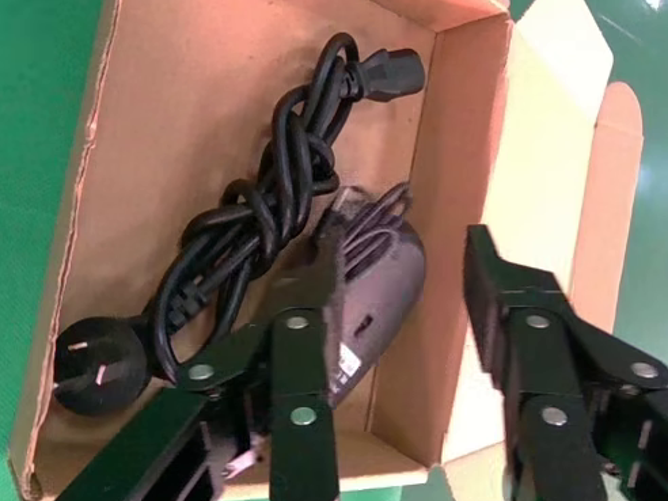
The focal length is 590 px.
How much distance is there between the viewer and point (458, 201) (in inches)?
12.33

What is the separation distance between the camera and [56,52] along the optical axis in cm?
23.0

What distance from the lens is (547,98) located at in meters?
0.398

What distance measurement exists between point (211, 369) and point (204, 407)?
10 mm

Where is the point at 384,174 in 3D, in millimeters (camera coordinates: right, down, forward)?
(28, -42, 324)

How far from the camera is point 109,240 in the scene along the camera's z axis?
245 millimetres

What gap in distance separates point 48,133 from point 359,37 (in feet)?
0.519

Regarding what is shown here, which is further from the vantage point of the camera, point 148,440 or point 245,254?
point 245,254

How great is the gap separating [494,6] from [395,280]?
0.492 ft

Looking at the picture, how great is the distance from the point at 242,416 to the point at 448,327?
0.205m

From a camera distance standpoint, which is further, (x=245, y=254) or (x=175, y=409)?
(x=245, y=254)

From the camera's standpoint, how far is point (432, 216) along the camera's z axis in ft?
1.060

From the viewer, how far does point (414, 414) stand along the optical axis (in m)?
0.305

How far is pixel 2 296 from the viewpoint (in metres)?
0.226

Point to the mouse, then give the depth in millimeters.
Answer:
(380,299), 295 millimeters

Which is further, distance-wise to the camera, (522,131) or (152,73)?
(522,131)

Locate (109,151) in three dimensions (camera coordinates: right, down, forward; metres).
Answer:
(-0.089, -0.040, 0.242)

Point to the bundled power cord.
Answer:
(242, 223)

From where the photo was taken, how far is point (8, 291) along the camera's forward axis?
22.7cm
